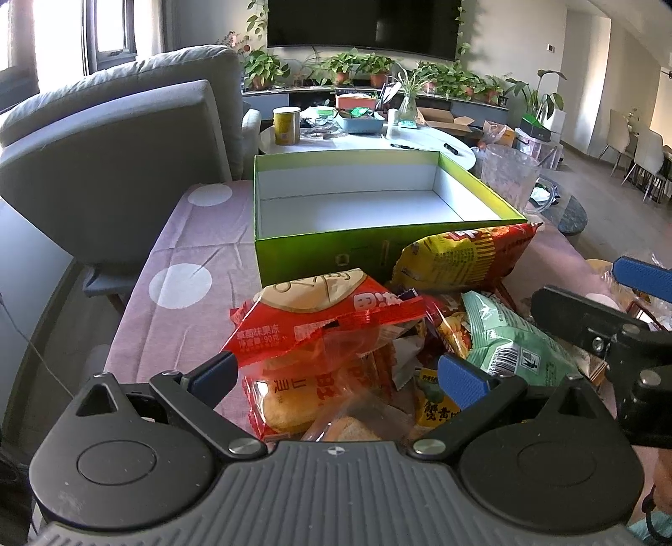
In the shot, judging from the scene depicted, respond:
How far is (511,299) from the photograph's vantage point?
0.268m

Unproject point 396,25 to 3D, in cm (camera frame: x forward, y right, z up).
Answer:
(186.3, 48.9, 203.9)

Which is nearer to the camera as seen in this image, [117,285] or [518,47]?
[117,285]

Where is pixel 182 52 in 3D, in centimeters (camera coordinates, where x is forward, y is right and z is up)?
(42.1, -28.7, 42.7)

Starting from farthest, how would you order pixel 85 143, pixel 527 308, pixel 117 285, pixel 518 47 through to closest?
1. pixel 518 47
2. pixel 117 285
3. pixel 85 143
4. pixel 527 308

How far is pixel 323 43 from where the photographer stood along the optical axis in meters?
1.922

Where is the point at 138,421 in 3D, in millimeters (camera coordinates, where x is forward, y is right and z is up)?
(61, -48, -34)

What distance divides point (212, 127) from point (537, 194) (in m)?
1.027

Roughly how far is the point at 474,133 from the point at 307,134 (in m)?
1.876

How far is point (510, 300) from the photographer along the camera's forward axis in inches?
10.46

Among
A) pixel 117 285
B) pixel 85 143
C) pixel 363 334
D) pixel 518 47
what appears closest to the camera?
pixel 363 334

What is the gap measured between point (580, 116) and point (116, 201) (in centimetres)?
473.5

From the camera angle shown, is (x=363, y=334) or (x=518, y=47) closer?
(x=363, y=334)

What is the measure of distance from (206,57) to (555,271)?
25.87 inches

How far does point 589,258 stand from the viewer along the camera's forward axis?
1366 millimetres

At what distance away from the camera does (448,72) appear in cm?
209.0

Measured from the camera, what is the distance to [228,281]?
11.79 inches

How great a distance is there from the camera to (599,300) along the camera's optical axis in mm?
291

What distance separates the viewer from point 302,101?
2094mm

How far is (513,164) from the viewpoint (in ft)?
1.116

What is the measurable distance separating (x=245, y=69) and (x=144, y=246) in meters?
1.860

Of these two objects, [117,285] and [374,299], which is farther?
[117,285]

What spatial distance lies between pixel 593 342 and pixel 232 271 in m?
0.304
